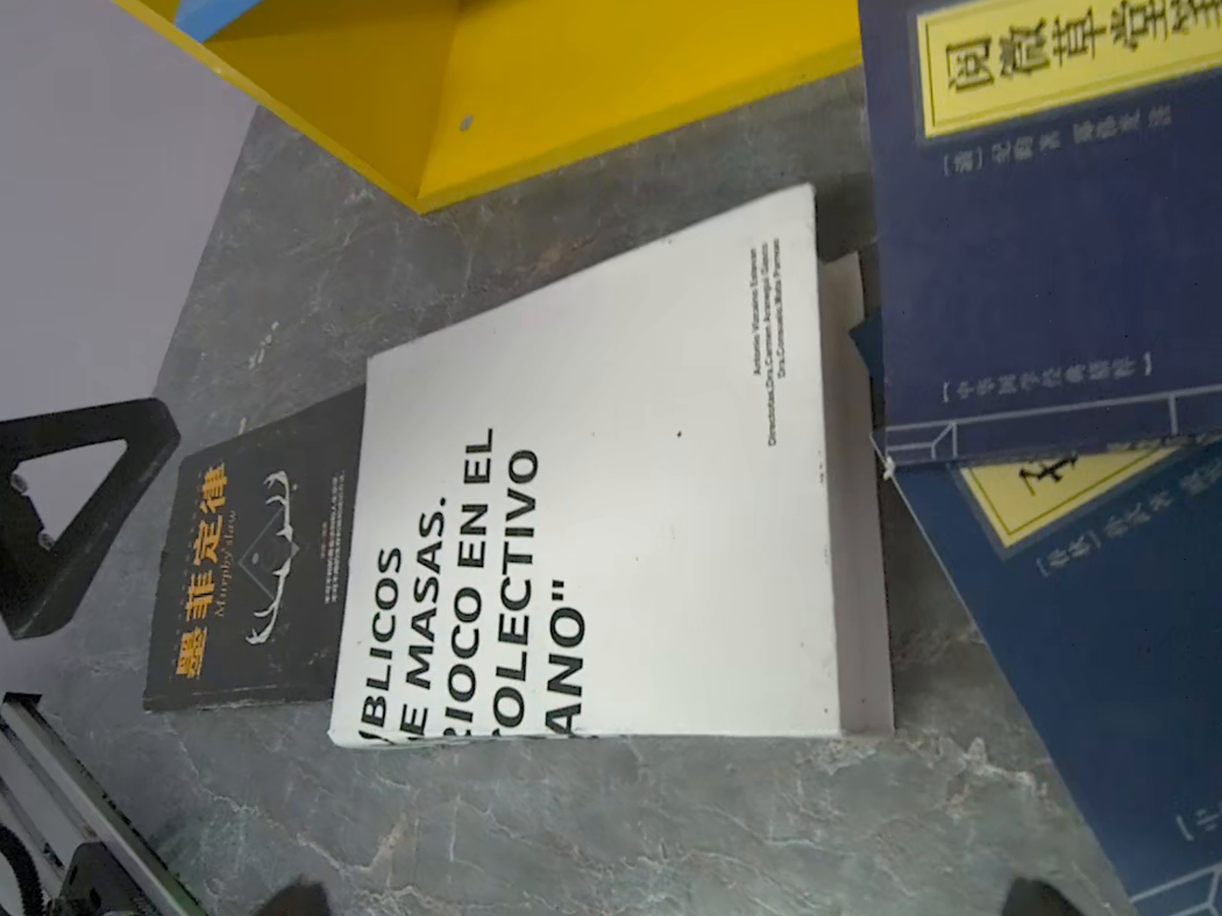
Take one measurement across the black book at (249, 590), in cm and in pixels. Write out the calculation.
Physical size ≈ 14.8 cm
Edges: (237, 706), (268, 423)
Size in pixels = √((268 - 237)² + (706 - 423)²) = 285 px
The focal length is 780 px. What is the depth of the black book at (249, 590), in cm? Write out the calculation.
Depth = focal length × physical size / size in pixels = 780 × 14.8 / 285 = 40.5 cm
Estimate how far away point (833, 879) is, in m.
0.231
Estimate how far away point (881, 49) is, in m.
0.226
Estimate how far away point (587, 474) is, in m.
0.271
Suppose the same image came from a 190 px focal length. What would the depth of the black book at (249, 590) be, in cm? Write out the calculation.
Depth = focal length × physical size / size in pixels = 190 × 14.8 / 285 = 9.9 cm
